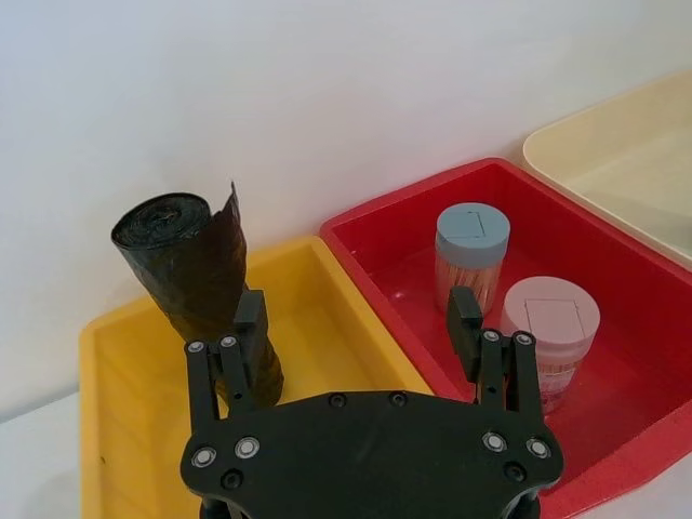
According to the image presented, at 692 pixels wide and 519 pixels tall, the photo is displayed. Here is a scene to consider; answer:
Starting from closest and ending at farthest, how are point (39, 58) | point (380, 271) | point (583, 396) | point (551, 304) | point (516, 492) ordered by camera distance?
point (516, 492), point (39, 58), point (551, 304), point (583, 396), point (380, 271)

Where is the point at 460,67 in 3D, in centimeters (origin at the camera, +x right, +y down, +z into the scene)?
(9.0, -15.1, 33.0)

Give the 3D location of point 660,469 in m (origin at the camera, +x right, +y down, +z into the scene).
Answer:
(0.151, 0.100, 0.202)

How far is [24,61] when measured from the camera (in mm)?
197

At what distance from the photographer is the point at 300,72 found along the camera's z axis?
0.27 metres

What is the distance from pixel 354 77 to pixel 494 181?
0.560 ft

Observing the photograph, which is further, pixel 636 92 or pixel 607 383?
pixel 636 92

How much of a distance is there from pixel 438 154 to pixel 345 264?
13.8cm

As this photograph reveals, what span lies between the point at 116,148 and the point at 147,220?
64mm

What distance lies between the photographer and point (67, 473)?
0.947ft

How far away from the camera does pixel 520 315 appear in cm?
24.2

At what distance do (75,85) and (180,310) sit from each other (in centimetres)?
12.5

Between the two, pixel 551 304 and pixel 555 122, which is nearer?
pixel 551 304

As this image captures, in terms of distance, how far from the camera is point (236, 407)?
12.7 cm

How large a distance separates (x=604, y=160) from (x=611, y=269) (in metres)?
0.21

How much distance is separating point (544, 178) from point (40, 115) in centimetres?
34.9

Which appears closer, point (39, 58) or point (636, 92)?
point (39, 58)

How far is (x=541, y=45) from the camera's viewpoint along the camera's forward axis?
35.8cm

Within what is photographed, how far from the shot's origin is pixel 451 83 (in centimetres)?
33.4

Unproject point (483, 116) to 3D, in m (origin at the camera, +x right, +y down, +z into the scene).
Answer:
(0.122, -0.127, 0.371)

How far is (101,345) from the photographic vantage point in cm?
28.3

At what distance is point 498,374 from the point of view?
0.14 metres

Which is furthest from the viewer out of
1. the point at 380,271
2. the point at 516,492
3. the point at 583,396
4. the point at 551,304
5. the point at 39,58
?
the point at 380,271
